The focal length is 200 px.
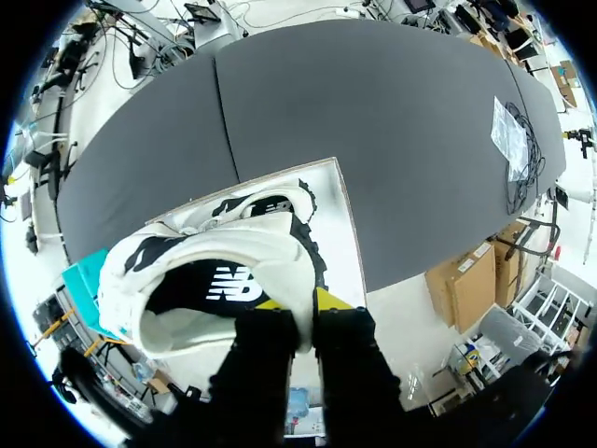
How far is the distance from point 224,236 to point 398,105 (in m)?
0.446

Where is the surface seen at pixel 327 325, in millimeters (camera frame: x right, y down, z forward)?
(11, 46, 76)

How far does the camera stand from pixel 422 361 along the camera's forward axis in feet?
5.328

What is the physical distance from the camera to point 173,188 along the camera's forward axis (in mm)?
383

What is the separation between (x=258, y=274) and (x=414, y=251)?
0.444 meters

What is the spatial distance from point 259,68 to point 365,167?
0.320 m

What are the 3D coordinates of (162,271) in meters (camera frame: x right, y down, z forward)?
(-0.086, 0.032, 0.096)

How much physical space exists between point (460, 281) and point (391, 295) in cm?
57.4

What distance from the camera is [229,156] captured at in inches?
14.74

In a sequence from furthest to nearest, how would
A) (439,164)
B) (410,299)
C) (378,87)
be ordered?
(410,299) → (439,164) → (378,87)

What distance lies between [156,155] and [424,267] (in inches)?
29.20

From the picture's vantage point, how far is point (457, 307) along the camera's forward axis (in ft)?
3.259

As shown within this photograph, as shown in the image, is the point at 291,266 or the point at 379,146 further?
the point at 379,146

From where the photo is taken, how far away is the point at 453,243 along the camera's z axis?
42.6 centimetres

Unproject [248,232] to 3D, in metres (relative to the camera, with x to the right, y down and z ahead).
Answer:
(-0.034, 0.008, 0.119)

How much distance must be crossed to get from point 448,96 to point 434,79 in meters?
0.059

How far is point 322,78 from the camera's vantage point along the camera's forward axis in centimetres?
34.0

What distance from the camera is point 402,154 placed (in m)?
0.376

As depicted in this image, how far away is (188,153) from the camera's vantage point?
369mm

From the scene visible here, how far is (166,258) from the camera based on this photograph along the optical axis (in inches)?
3.85

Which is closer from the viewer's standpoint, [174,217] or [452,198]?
[174,217]

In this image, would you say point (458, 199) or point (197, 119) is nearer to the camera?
point (197, 119)

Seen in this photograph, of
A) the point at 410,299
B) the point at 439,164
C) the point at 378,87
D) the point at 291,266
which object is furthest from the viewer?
the point at 410,299
